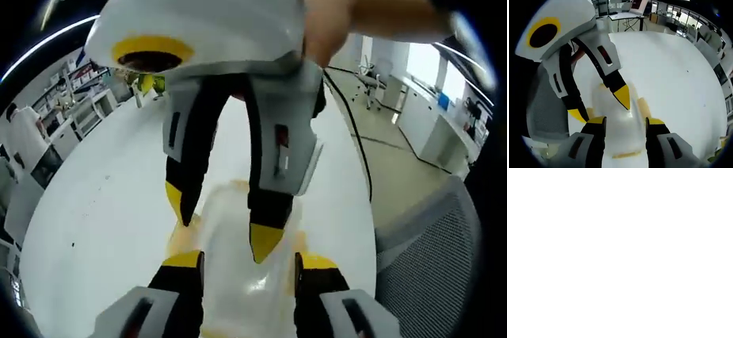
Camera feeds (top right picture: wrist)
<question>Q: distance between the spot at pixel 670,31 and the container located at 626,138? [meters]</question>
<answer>4.303 meters</answer>
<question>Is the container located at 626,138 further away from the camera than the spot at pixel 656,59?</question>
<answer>nope</answer>
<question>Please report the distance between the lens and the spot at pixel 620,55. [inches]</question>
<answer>13.5 inches</answer>
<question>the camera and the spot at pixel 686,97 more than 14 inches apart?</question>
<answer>nope</answer>
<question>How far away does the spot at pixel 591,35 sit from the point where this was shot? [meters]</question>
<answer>0.061 meters</answer>
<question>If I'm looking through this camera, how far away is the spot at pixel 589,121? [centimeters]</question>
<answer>8.4 centimeters</answer>
